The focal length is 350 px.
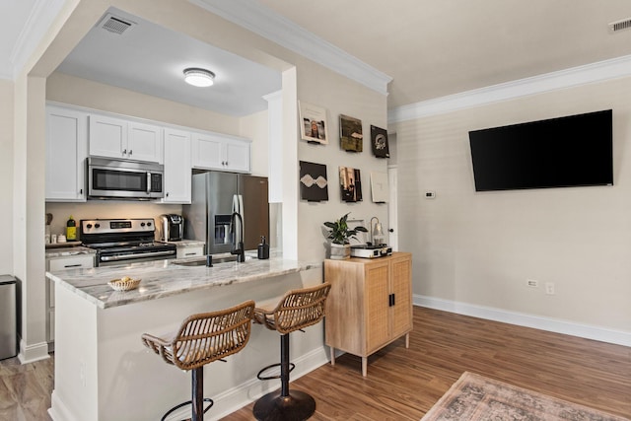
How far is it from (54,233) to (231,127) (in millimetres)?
2702

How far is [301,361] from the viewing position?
2.85m

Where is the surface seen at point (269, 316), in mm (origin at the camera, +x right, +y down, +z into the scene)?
(-293, 681, 2213)

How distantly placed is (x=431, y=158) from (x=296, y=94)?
2494 mm

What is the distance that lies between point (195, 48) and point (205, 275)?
7.04 ft

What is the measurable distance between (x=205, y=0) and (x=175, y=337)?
2.03 meters

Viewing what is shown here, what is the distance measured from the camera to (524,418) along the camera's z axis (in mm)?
2047

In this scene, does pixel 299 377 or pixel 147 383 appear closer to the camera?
pixel 147 383

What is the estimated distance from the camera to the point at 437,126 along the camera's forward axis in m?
4.59

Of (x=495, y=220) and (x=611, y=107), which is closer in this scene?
(x=611, y=107)

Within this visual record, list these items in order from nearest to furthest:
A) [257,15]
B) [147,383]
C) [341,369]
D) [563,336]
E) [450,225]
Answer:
[147,383]
[257,15]
[341,369]
[563,336]
[450,225]

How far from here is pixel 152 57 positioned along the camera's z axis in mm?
3318

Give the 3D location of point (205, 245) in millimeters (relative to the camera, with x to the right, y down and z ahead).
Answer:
(-1419, 458, 4465)

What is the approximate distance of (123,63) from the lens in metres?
3.46

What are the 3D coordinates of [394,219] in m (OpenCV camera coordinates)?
(1.31, 0.15, 5.71)

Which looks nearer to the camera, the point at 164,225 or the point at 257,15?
the point at 257,15

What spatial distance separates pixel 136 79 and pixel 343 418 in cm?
392

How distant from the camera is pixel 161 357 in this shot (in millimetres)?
1879

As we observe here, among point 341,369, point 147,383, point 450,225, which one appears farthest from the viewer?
point 450,225

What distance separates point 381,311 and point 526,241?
7.09 ft

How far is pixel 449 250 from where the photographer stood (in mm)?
4527

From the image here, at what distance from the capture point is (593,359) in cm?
308

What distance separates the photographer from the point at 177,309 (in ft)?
6.84
